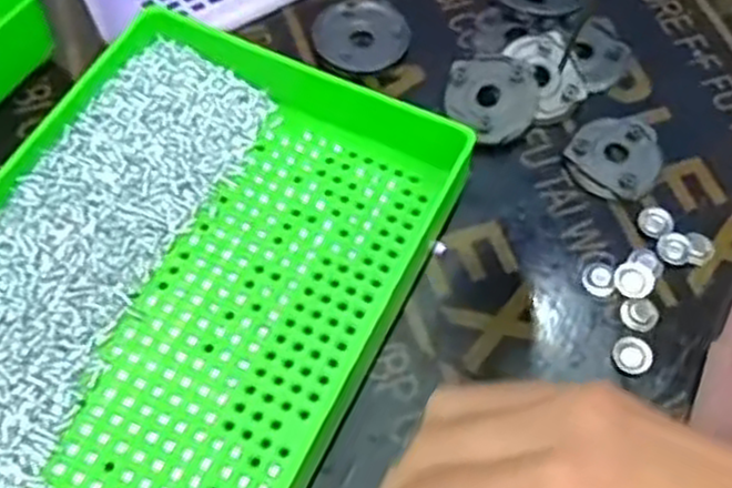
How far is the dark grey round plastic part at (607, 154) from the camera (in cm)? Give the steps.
Endpoints: (564, 159), (663, 159)
Actual size: about 4.3 cm
Size in pixels = 663 - 564 = 99 px
Focal length: about 830 px
Distance from the camera = focal length * actual size / size in pixels = 830 * 4.3 / 99 = 36.1 cm
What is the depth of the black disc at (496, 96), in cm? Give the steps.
Endpoints: (443, 101), (539, 101)
Actual size: about 4.2 cm
Size in pixels = 539 - 443 = 96 px
Distance from the camera = focal length * actual size / size in pixels = 830 * 4.2 / 96 = 36.3 cm
